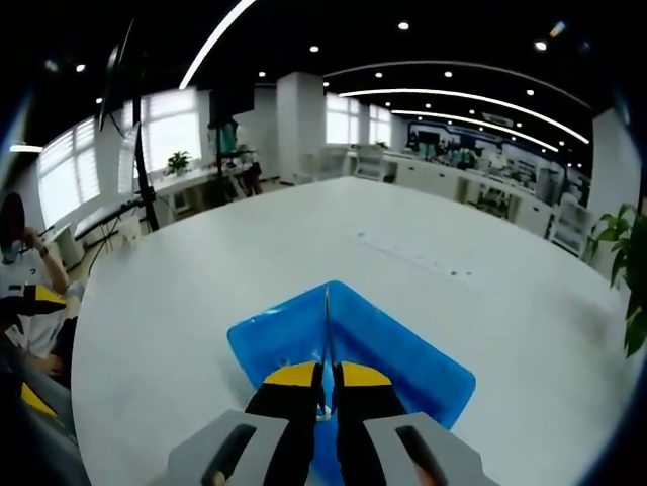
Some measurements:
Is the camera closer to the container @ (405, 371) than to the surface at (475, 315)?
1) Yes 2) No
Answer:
1
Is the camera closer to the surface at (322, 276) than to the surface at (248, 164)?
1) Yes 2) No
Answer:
1
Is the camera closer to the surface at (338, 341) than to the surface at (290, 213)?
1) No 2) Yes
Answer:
2
